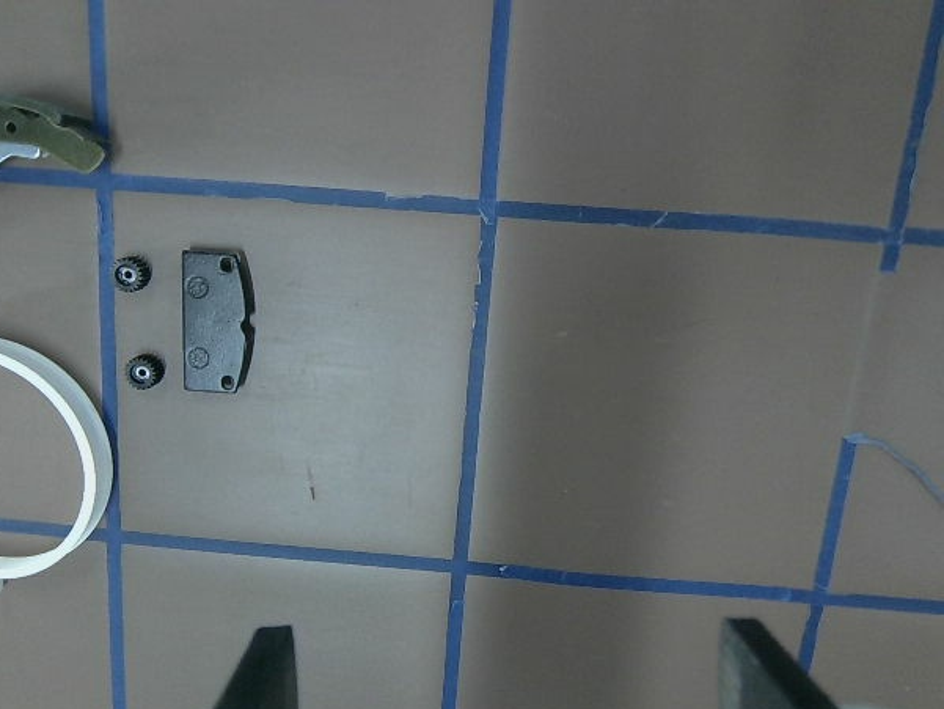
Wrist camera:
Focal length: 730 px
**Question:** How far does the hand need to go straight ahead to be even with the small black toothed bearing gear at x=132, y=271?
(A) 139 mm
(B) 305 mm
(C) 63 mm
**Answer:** B

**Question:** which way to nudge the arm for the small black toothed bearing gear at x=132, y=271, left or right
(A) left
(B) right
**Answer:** A

